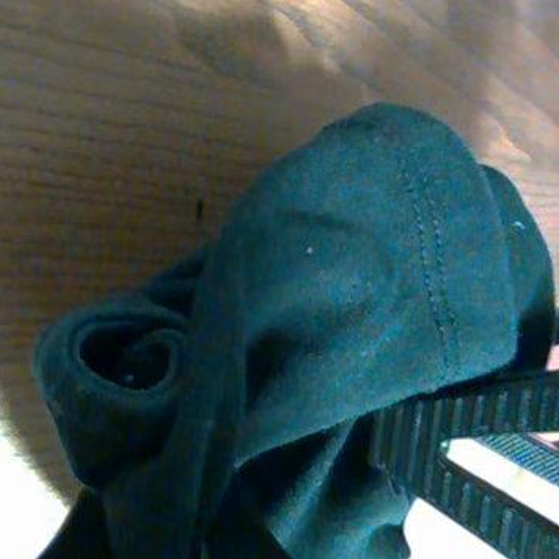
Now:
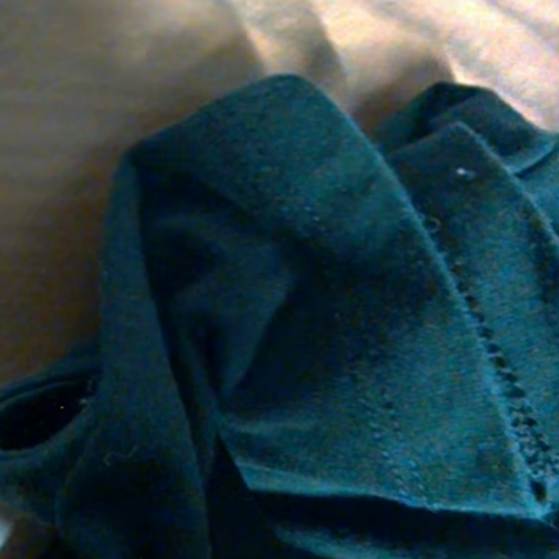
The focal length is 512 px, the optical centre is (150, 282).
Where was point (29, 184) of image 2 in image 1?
out of view
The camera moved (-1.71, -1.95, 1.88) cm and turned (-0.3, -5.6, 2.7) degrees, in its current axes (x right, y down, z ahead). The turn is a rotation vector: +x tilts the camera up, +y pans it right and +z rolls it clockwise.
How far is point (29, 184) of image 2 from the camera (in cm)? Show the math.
In image 1: out of view, so can't triangulate
Depth by eye ≈ 8.3 cm
